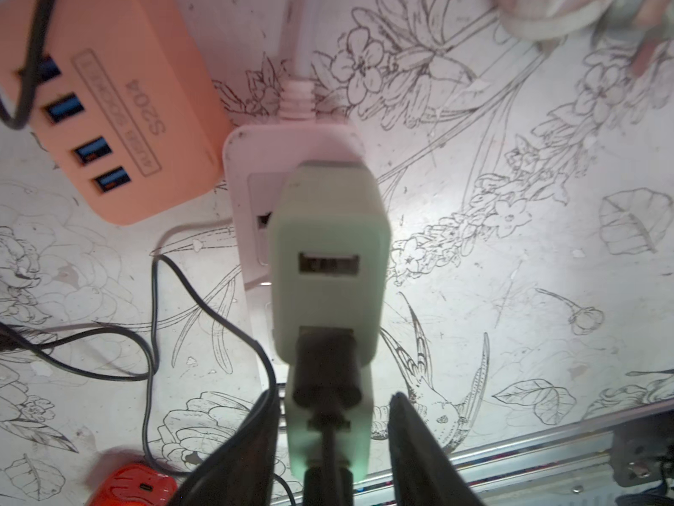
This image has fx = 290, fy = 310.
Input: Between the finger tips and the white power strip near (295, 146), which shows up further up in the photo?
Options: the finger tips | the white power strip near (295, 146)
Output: the white power strip near (295, 146)
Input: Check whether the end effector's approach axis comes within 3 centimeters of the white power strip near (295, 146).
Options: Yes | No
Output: No
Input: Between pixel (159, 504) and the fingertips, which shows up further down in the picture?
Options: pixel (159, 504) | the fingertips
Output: pixel (159, 504)
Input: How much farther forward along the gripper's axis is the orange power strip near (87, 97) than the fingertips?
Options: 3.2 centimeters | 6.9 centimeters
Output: 3.2 centimeters
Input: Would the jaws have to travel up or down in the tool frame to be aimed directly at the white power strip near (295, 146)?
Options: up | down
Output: up
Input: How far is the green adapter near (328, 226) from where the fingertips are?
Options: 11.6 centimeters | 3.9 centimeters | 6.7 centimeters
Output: 6.7 centimeters
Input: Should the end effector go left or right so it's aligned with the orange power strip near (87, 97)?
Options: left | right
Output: left
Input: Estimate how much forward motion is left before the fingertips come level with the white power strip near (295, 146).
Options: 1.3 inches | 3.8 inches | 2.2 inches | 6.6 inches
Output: 1.3 inches
